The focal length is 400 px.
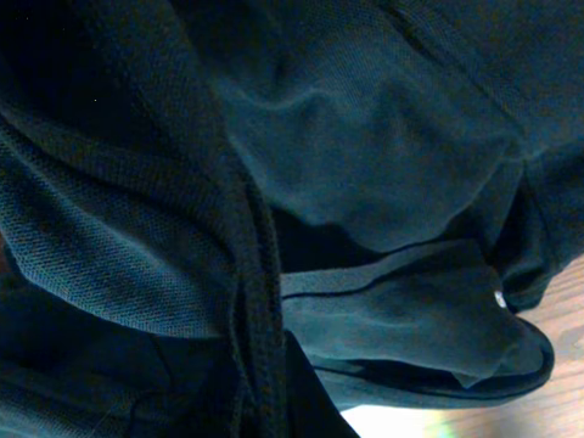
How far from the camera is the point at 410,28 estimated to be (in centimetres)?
11.8

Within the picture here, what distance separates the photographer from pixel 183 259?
0.117 meters

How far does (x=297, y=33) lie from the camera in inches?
4.90

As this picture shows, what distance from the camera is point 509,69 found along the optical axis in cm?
13.0

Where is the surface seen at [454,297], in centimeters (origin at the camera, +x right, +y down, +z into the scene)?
(6.8, 3.3, 17.2)

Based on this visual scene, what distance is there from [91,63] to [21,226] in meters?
0.053

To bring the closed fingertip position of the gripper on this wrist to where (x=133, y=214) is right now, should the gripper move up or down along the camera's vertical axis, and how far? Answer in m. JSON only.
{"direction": "up", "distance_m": 0.036}

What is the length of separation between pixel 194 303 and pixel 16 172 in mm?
66

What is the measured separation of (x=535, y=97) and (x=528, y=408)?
0.879ft

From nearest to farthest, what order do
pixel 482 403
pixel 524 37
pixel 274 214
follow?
1. pixel 524 37
2. pixel 274 214
3. pixel 482 403

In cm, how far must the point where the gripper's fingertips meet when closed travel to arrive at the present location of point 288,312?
7.4

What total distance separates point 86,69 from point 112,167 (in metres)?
0.033

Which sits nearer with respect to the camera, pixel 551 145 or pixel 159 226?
pixel 159 226

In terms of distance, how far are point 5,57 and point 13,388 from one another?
0.148 m

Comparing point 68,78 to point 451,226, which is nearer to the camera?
point 68,78

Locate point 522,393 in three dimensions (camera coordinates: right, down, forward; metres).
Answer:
(0.118, 0.090, 0.210)

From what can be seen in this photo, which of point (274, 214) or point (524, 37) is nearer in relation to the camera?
point (524, 37)

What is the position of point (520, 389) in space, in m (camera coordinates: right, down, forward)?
(0.115, 0.087, 0.208)

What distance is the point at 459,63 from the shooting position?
12.5cm

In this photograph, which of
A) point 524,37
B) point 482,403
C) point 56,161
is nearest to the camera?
point 56,161

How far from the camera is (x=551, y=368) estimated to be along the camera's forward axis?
205 mm

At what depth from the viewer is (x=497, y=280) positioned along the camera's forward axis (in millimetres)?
178

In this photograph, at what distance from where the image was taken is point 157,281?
120 millimetres

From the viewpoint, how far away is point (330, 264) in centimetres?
16.4

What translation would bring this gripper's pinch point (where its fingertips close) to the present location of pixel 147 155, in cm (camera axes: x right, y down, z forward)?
(-3.5, -5.3, 1.7)

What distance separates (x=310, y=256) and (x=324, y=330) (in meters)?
0.039

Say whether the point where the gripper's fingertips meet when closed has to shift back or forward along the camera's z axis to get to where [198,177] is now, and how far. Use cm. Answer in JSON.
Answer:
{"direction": "forward", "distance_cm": 1.9}
